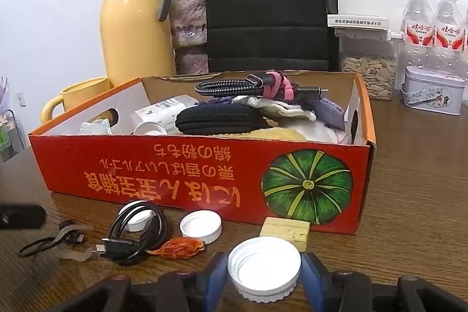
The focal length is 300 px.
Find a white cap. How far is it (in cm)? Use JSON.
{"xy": [265, 271], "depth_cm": 14.8}
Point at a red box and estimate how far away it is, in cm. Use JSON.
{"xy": [202, 178], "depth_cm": 20.7}
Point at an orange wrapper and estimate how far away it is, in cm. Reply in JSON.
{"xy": [178, 249], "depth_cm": 19.0}
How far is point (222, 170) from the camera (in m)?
0.198
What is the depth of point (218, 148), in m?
0.189
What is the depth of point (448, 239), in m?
0.192
